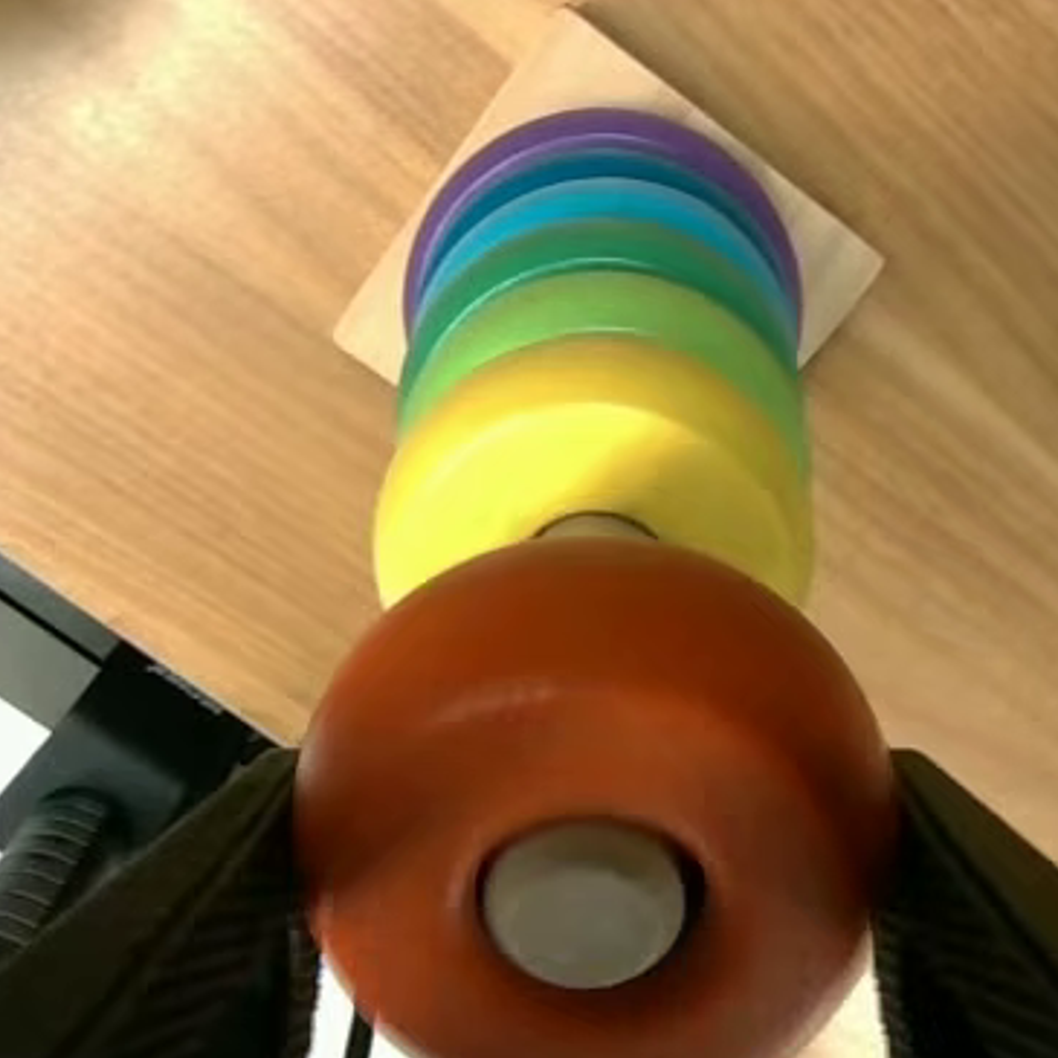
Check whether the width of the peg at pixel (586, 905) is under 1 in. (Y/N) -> Y
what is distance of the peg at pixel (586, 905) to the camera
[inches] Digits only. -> 2.9
